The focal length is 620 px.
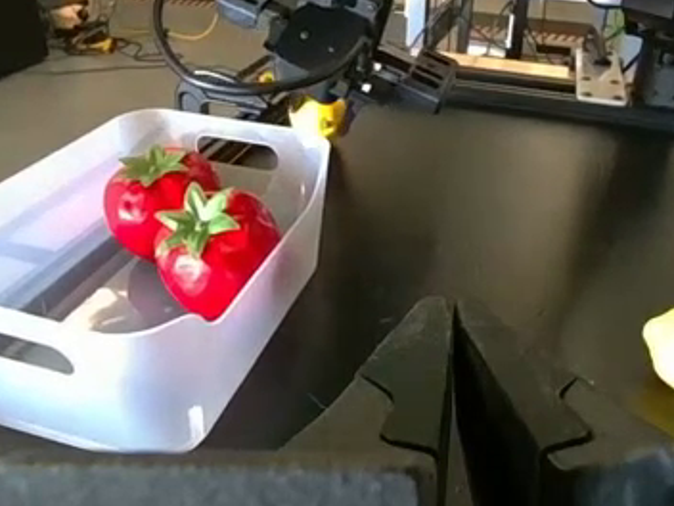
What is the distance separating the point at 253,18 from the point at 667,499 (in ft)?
1.443

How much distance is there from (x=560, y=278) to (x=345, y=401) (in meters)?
0.348

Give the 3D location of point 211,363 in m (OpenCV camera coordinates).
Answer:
(-0.052, 0.046, 0.273)

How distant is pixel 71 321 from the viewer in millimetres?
354

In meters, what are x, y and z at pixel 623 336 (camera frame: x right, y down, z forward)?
(0.163, 0.048, 0.340)

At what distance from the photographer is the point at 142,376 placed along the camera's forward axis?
0.805 ft

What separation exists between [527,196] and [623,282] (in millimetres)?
119

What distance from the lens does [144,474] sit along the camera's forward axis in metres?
0.036

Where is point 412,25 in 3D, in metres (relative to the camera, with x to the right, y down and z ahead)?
(0.213, -0.634, 1.689)

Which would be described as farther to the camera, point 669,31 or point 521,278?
point 669,31

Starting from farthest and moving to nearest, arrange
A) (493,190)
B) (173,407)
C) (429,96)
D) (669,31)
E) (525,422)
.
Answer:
(669,31) > (493,190) > (429,96) > (173,407) > (525,422)

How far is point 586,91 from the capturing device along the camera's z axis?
2.049 ft

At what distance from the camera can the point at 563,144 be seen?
55.6cm

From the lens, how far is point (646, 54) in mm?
581

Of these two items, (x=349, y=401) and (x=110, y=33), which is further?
(x=110, y=33)

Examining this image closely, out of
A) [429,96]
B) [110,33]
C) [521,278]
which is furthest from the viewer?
[110,33]

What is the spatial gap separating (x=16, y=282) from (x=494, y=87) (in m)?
0.491

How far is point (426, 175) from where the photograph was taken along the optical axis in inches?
19.93

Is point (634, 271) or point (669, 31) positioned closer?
point (634, 271)

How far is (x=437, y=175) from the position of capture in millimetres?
506

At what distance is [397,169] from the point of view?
1.695ft

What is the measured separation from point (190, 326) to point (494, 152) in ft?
1.223

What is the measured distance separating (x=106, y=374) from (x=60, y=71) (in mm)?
3626
